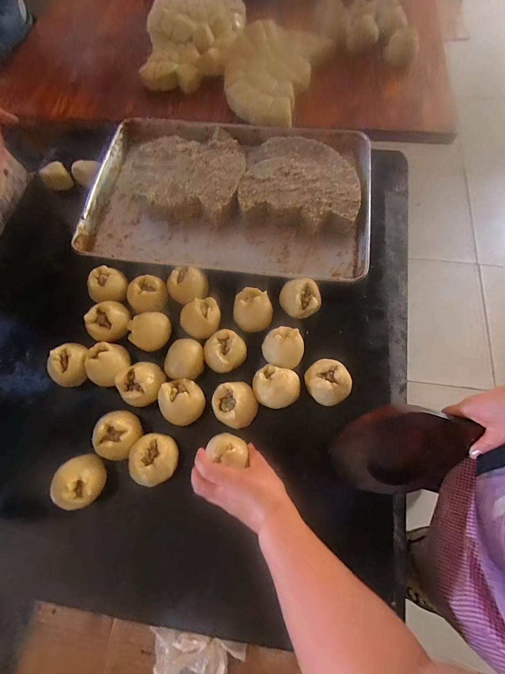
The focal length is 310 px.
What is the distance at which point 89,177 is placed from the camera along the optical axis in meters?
0.752

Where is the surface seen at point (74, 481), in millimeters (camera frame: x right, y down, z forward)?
(-263, 214, 463)

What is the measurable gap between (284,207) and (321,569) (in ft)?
1.996

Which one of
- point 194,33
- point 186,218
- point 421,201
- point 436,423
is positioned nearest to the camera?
point 436,423

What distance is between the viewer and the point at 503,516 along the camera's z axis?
0.351 m

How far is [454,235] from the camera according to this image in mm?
1766

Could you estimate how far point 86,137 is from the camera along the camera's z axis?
2.774ft

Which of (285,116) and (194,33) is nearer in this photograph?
(285,116)

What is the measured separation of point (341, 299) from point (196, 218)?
14.46 inches

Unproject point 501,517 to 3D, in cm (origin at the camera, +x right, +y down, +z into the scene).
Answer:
(28.3, 20.5, 35.6)

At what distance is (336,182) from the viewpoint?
67.7 cm

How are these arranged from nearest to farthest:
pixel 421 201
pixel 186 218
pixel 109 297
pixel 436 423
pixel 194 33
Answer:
pixel 436 423, pixel 109 297, pixel 186 218, pixel 194 33, pixel 421 201

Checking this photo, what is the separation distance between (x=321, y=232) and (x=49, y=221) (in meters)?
0.733

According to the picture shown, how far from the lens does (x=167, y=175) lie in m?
0.704

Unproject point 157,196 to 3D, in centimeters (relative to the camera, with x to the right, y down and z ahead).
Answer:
(-20.1, -29.7, 66.0)

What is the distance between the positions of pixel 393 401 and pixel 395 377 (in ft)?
0.145

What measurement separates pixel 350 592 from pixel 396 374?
0.368 meters

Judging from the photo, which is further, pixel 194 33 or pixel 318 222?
pixel 194 33

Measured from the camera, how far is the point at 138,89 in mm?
951

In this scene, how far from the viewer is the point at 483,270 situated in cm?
145.1

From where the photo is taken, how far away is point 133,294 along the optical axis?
0.594 metres

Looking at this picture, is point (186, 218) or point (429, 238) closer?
point (186, 218)

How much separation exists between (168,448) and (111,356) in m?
0.189
